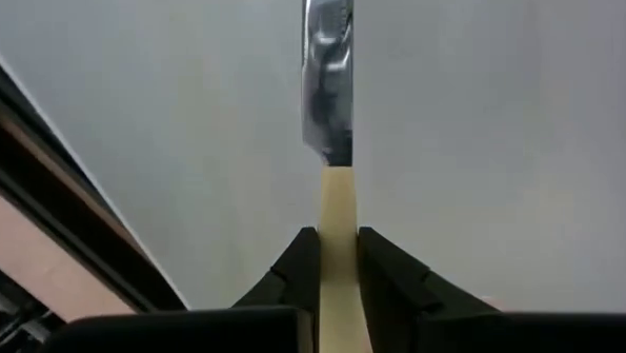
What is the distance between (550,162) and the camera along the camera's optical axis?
142mm

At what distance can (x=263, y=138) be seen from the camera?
161 mm

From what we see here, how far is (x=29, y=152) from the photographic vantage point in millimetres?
189

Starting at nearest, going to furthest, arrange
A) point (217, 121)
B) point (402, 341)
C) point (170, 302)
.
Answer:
point (402, 341), point (217, 121), point (170, 302)

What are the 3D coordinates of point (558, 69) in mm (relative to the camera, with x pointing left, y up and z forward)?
(-89, 39, 125)

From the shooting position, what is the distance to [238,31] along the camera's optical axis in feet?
0.455

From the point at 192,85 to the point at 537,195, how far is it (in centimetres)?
16.1

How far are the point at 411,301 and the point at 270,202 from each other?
0.124 meters

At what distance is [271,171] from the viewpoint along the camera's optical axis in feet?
0.555

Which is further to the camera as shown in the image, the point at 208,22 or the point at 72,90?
the point at 72,90

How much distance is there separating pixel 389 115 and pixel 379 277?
0.276 ft

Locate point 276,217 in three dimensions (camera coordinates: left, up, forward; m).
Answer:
(0.020, -0.022, 0.182)

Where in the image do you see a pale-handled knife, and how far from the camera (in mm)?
(328, 113), 85 mm

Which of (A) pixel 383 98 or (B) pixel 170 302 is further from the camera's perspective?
(B) pixel 170 302

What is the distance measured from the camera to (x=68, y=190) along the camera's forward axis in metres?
0.200

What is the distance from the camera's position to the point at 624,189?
0.142 m

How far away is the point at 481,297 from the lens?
0.184m

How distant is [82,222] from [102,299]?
56 millimetres
